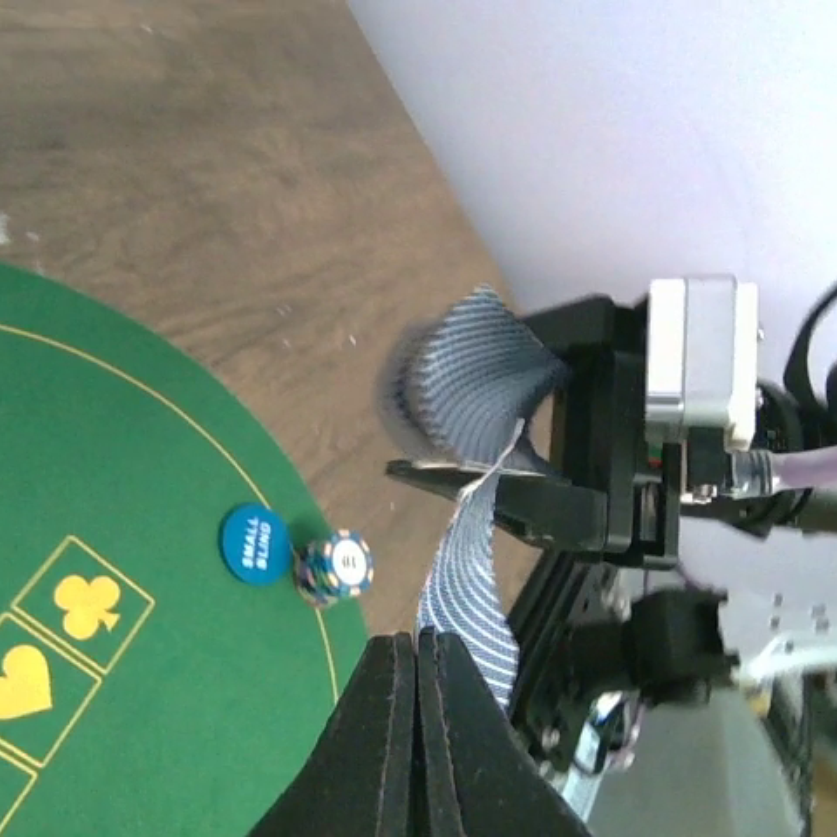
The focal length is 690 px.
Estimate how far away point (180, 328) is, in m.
0.429
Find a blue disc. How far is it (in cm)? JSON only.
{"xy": [255, 544], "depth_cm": 41.0}
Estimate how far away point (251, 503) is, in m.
0.420
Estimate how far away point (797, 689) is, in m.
0.987
